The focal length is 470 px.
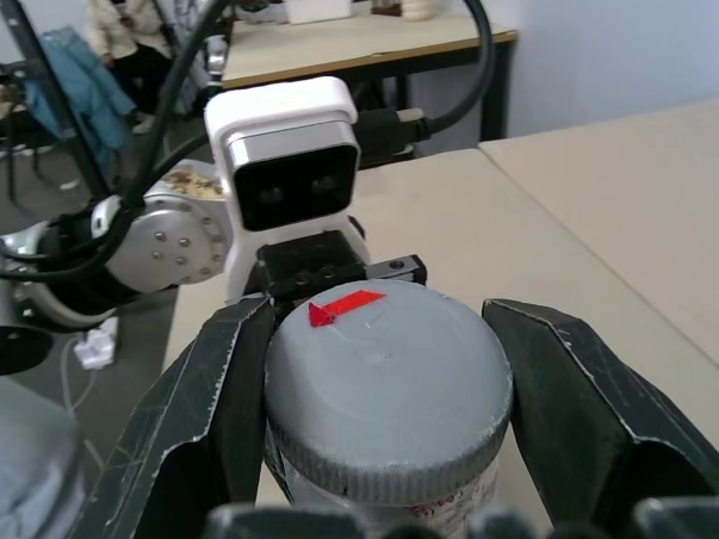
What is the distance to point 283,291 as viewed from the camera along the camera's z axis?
0.531ft

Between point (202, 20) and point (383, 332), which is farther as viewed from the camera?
point (202, 20)

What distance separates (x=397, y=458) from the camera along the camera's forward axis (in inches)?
2.90

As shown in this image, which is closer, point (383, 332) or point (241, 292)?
point (383, 332)

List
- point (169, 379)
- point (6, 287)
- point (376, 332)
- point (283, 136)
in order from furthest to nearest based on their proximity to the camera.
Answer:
point (6, 287), point (283, 136), point (376, 332), point (169, 379)

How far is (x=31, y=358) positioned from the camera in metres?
0.280

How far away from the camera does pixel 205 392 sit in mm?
64

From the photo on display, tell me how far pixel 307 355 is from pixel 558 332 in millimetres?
44

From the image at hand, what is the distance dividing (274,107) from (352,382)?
0.103 metres

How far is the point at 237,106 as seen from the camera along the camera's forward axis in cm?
15.2

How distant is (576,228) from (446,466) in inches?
18.58

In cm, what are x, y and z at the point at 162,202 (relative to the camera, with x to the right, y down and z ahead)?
(-10.2, -3.5, 23.9)

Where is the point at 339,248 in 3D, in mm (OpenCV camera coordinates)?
(-8, -8, 182)

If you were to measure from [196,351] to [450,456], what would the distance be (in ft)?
0.141

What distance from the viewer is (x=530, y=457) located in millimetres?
84

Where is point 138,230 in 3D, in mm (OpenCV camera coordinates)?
(-117, -20, 244)

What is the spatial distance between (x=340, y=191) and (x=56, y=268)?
178 millimetres

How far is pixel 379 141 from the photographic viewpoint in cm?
17.2

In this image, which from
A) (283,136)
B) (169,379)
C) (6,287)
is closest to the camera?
(169,379)

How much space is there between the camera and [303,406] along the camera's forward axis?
81 millimetres

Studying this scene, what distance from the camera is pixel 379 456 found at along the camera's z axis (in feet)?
0.242

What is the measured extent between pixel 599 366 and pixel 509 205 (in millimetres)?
507
